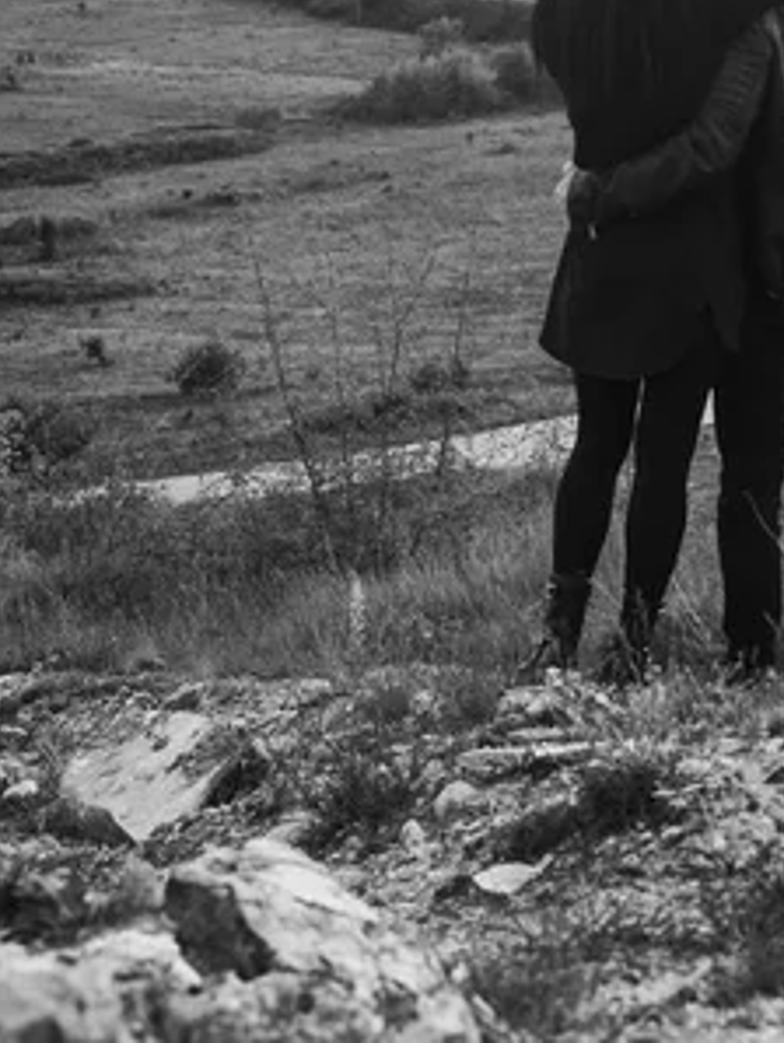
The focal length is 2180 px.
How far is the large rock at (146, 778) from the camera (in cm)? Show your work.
Edges: (62, 800), (215, 723)
Real size ~ 38.1 cm
Size in the image = sqrt((215 - 62)**2 + (800 - 723)**2) = 171 px
Depth = focal length * real size / size in the image = 2180 * 38.1 / 171 = 485.7 cm
